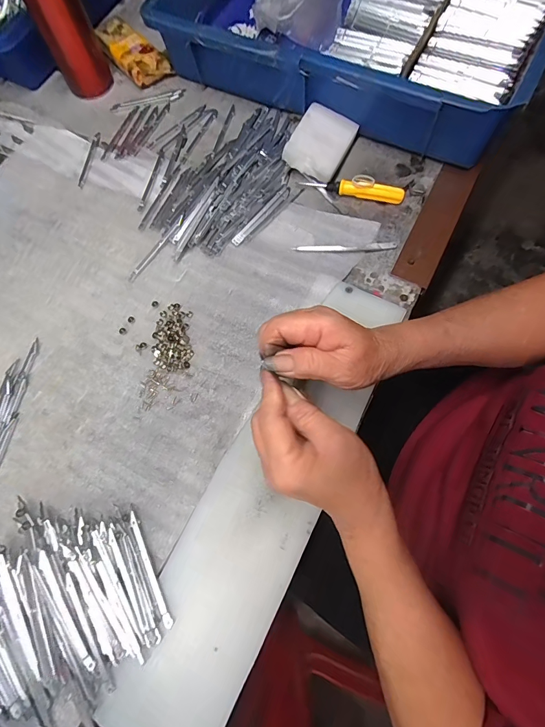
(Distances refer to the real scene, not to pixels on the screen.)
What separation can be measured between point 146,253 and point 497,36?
415 mm

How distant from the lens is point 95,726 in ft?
0.86

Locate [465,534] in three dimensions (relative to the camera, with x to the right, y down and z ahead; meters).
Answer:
(0.136, 0.120, 0.258)

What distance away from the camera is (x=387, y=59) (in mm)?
405

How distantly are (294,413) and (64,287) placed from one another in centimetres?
29.5

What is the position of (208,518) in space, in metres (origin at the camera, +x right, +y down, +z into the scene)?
(-0.054, 0.129, 0.306)

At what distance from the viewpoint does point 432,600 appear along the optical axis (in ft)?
0.79

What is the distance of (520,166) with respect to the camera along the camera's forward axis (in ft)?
3.55

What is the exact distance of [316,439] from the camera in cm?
23.9

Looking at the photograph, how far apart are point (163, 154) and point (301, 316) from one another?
12.73 inches

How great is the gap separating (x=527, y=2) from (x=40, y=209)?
0.56m

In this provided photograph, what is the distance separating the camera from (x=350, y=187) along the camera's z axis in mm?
397

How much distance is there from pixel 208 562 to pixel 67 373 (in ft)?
0.73

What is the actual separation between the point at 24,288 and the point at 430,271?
422 mm

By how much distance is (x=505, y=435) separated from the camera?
264 mm

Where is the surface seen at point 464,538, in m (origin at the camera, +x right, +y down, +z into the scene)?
(0.134, 0.123, 0.258)

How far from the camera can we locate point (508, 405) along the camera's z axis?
0.28 meters

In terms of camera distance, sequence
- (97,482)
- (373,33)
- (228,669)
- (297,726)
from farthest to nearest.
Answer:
(297,726) → (373,33) → (97,482) → (228,669)

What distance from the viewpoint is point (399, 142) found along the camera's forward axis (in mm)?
408

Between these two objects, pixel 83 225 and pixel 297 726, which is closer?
pixel 83 225

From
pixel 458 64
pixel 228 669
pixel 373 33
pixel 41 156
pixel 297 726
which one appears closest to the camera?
pixel 228 669

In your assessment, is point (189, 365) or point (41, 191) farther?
point (41, 191)
